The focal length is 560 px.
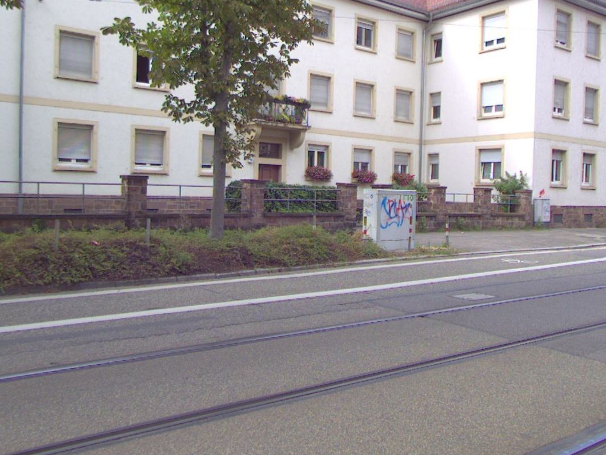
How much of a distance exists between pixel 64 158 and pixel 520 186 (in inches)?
728

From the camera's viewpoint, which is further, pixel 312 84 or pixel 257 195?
pixel 312 84

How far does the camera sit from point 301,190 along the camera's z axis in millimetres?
17987

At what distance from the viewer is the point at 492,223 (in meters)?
23.4

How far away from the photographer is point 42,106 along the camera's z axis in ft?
58.8

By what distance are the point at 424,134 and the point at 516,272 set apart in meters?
19.6

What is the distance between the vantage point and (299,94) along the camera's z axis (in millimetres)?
23142

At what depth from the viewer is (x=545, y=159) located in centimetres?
2574

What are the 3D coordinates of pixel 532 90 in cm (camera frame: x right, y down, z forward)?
(989, -574, 2478)

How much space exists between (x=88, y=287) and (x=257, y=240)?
3990mm

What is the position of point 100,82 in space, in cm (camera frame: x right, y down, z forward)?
(-708, -486, 1907)

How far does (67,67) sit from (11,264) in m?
12.5

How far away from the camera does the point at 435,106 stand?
30.0 m

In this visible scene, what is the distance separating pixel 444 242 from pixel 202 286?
8792 millimetres

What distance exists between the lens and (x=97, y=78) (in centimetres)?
1898

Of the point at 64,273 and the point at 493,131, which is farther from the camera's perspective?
the point at 493,131

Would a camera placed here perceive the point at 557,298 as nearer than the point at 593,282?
Yes

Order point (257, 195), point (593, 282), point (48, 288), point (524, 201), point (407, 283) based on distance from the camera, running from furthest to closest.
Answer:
point (524, 201) → point (257, 195) → point (593, 282) → point (407, 283) → point (48, 288)

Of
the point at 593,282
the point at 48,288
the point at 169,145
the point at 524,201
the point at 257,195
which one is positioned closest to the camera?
the point at 48,288

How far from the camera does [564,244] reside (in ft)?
57.5

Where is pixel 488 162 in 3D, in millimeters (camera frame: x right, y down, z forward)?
(8618, -2933, 26681)

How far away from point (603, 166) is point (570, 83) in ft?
16.2

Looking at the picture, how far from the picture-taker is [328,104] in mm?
25483
